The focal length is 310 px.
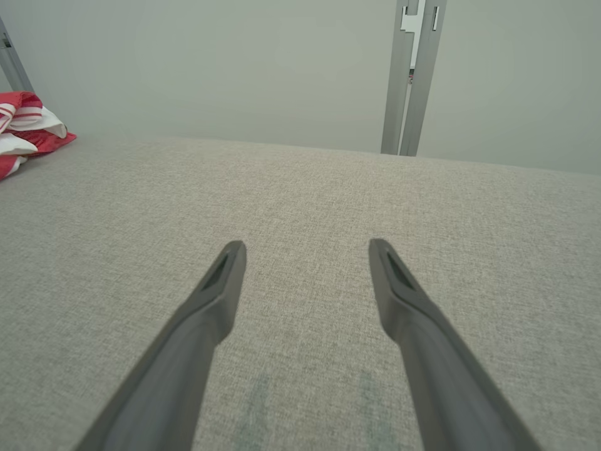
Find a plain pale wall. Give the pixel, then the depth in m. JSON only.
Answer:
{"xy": [208, 62], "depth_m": 0.650}

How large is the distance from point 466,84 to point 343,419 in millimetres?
595

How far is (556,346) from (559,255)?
0.078m

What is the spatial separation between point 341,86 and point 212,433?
0.608m

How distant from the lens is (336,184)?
28.5cm

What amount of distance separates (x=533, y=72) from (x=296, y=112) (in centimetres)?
42.2

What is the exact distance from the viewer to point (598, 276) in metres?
0.184

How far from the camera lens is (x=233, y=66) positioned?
0.640 metres

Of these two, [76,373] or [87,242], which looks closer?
[76,373]

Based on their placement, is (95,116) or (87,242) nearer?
(87,242)

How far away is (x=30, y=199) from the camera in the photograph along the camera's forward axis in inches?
11.24

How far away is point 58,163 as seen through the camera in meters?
0.358

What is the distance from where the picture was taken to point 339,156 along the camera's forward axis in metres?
0.355

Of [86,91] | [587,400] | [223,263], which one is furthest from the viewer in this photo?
[86,91]

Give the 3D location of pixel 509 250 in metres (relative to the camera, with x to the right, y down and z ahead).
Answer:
(0.139, 0.016, 0.204)

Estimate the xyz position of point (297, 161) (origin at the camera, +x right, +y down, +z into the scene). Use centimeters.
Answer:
(-0.3, -7.0, 33.8)

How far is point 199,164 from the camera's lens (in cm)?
33.7

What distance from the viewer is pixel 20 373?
15.0 centimetres
